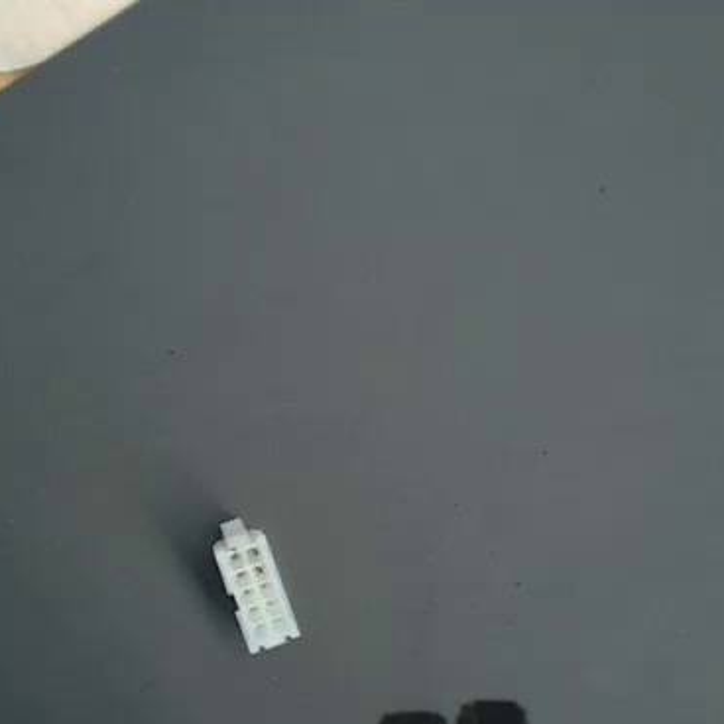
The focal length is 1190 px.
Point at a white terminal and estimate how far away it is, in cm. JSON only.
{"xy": [256, 583], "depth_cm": 26.6}
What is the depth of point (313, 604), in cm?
28.9
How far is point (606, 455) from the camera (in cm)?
30.1
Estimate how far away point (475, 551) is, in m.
0.296
